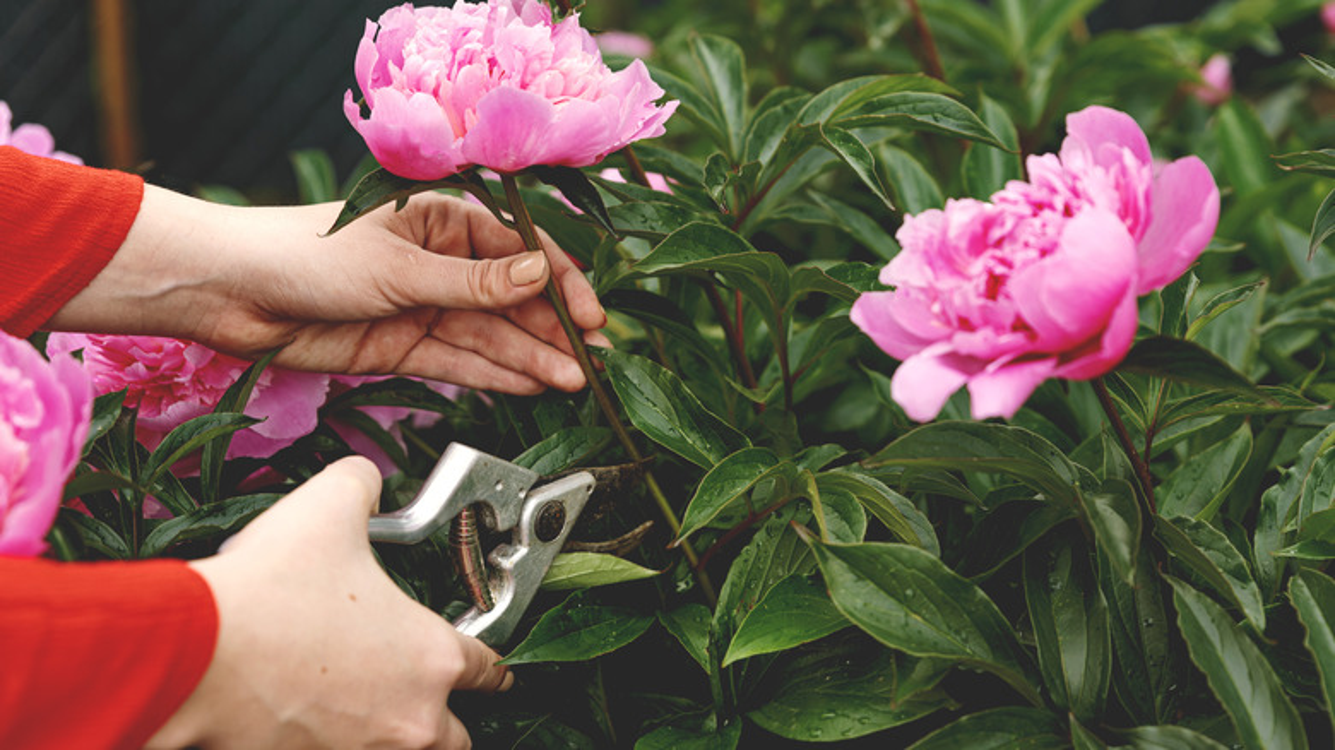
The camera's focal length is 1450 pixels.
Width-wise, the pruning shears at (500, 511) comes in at six centimetres.
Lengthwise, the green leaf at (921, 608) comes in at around ten centimetres.
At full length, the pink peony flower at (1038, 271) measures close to twelve centimetres.
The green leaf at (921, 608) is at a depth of fifty-two centimetres.
